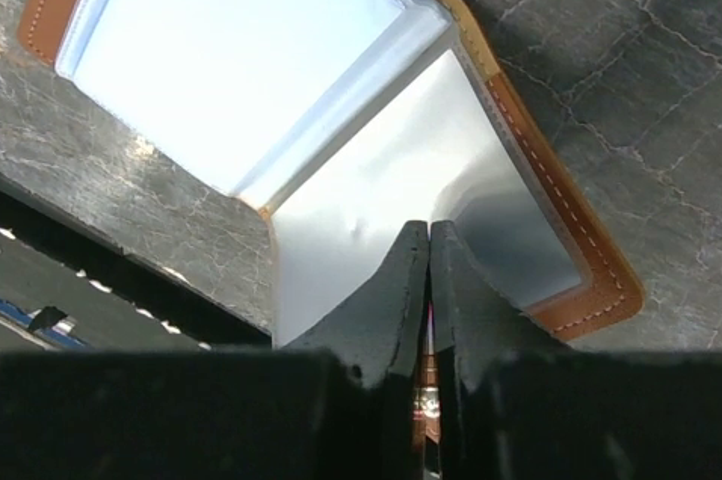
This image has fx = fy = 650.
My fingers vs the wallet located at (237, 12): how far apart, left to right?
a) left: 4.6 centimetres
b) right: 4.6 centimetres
a)
